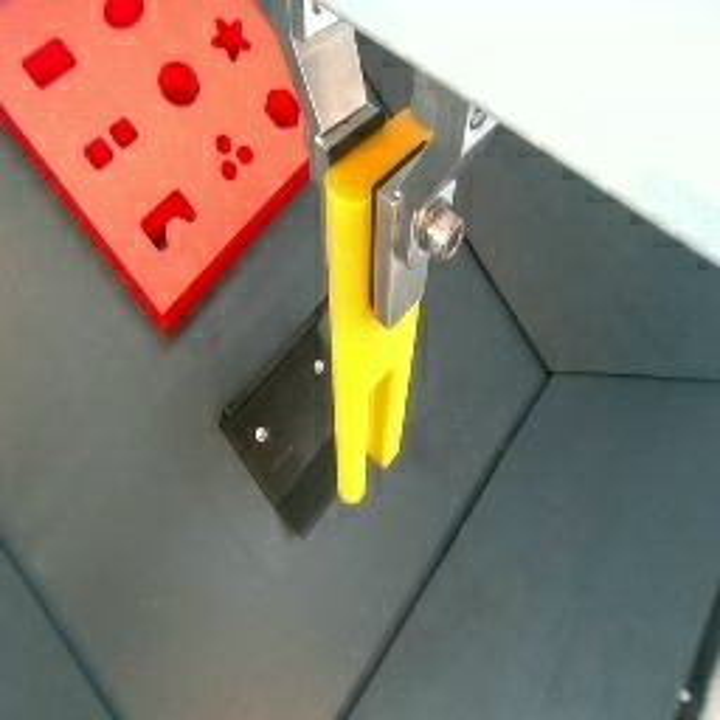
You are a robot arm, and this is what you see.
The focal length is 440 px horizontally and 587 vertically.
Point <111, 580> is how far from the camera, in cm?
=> 35.4cm
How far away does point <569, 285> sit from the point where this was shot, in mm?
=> 506mm
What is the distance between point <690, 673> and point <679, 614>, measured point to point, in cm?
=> 3.4cm
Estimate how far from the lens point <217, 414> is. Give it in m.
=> 0.404m
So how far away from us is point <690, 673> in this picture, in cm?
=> 34.9cm
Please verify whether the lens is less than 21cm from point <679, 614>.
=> no
